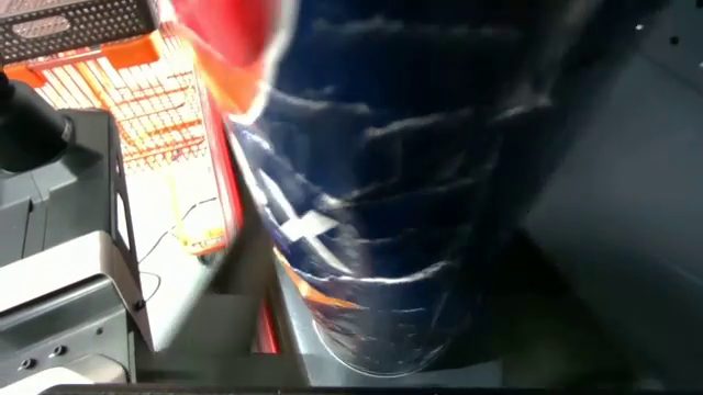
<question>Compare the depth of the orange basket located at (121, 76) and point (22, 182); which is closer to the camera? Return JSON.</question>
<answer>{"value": "point (22, 182)"}</answer>
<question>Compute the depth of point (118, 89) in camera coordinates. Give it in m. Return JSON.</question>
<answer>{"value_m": 0.639}</answer>
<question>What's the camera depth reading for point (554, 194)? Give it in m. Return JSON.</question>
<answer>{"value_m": 0.212}</answer>
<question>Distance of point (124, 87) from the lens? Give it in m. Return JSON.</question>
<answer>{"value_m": 0.640}</answer>
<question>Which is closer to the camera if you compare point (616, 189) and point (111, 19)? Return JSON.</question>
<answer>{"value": "point (616, 189)"}</answer>
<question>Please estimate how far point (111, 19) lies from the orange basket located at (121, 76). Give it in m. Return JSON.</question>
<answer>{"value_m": 0.107}</answer>
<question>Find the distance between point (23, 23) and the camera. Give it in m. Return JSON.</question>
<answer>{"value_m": 0.519}</answer>
